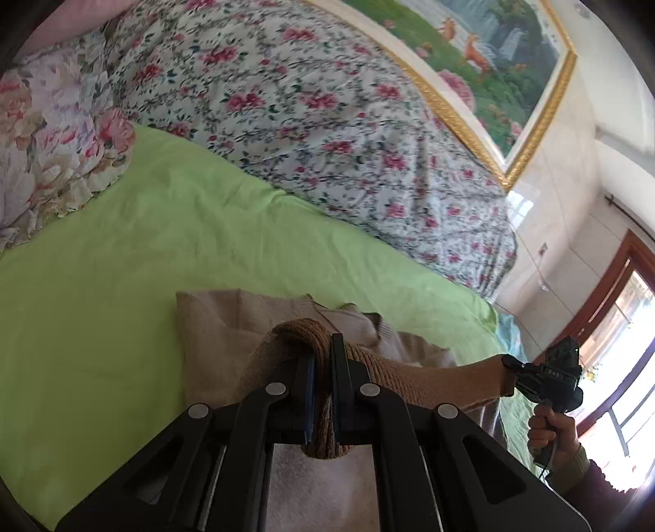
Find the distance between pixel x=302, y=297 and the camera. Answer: Roughly 35.8 centimeters from the viewpoint.
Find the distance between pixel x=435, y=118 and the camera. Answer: Roughly 49.9 centimeters from the viewpoint.
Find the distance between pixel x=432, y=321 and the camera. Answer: Roughly 56.4 centimeters from the viewpoint.
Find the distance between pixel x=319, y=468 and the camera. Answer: Roughly 17.9 centimeters from the viewpoint.
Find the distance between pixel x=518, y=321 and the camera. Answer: Roughly 157.7 centimeters from the viewpoint.
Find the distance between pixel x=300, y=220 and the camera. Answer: Roughly 44.9 centimeters from the viewpoint.
